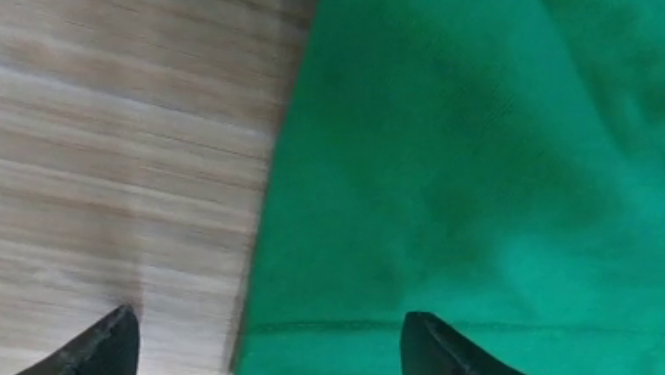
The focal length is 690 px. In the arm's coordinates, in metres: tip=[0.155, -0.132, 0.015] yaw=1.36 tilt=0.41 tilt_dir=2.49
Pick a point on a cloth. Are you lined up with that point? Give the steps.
Cloth: pixel (564, 135)
Spot straight below the gripper: (267, 311)
Offset right in the picture ≈ 0.062 m
Offset up in the picture ≈ 0.040 m
Picture right, in the arm's axes = (cos(yaw), sin(yaw)) = (cos(1.36), sin(1.36)) = (0.209, 0.978)
Picture up, in the arm's axes = (-sin(yaw), cos(yaw)) = (-0.978, 0.209)
Move = offset right · picture right + offset up · picture up = 0.062 · (0.209, 0.978) + 0.040 · (-0.978, 0.209) = (-0.026, 0.069) m
New position = tip + move = (0.155, -0.132) + (-0.026, 0.069) = (0.129, -0.063) m
Distance to move = √((-0.026)² + 0.069²) = 0.074 m
Lined up (within 0.02 m)? 0.074 ≥ 0.02, so no
